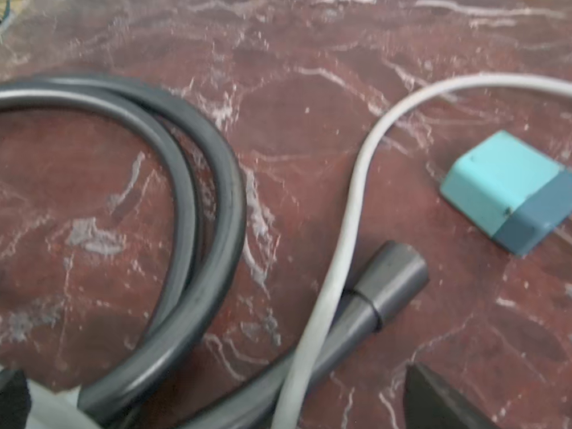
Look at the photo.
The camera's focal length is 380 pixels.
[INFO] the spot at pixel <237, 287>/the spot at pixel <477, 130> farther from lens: the spot at pixel <477, 130>
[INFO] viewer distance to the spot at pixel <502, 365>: 18 cm
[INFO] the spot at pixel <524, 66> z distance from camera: 30 cm
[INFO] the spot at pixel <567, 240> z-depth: 22 cm
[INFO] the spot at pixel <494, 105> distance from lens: 28 cm
